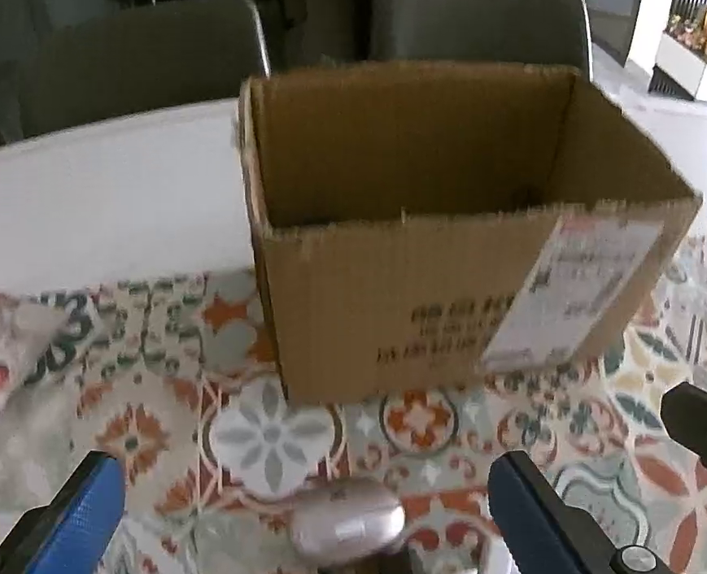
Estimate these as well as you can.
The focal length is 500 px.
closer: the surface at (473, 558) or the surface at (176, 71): the surface at (473, 558)
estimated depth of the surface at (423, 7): 0.708 meters
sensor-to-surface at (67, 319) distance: 0.334 meters
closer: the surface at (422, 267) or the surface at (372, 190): the surface at (422, 267)
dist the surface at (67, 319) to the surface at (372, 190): 0.249 meters
